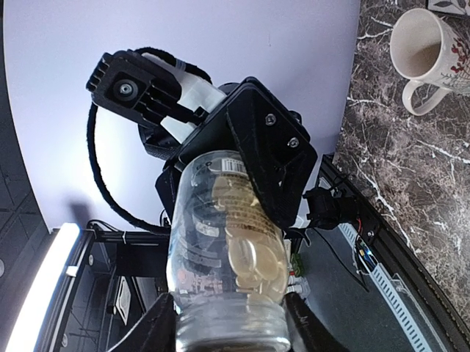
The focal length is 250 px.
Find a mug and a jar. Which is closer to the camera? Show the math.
Mug: at (429, 54), depth: about 24.1 cm
Jar: at (228, 274), depth: about 7.6 cm
Depths: 7.6 < 24.1
Closer to the camera: jar
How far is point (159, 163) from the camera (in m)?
0.667
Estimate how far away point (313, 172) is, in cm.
75.7
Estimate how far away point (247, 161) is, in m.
0.118
